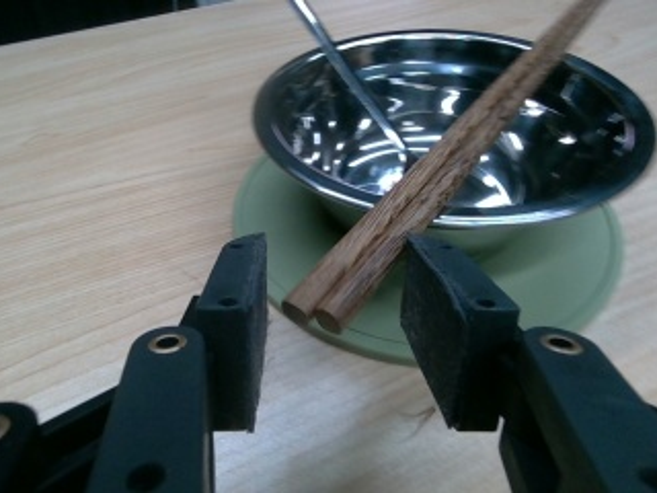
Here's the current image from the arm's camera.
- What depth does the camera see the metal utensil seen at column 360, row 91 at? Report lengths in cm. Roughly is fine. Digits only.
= 20
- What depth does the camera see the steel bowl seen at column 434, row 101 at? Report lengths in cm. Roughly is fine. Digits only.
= 21
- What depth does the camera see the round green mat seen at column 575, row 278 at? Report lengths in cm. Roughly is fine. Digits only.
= 17
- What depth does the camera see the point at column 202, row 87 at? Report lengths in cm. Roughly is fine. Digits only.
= 29
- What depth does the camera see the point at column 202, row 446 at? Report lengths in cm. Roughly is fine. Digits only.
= 5
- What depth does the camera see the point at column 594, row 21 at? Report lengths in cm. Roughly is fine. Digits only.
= 35
